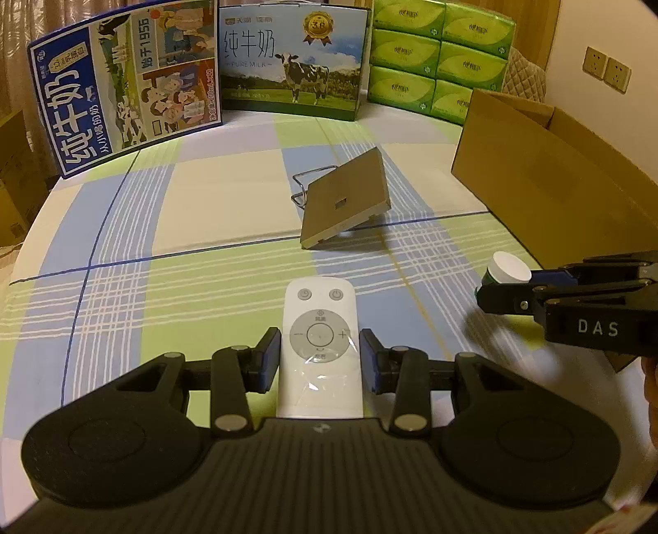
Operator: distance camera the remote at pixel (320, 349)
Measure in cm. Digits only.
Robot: 14.4
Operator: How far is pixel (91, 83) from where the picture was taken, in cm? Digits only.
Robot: 26.9
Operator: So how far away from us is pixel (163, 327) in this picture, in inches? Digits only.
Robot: 8.0
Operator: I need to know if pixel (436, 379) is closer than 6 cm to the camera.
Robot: No
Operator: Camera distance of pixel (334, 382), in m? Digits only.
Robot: 0.134
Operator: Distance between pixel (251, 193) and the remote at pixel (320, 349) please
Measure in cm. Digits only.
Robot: 22.2
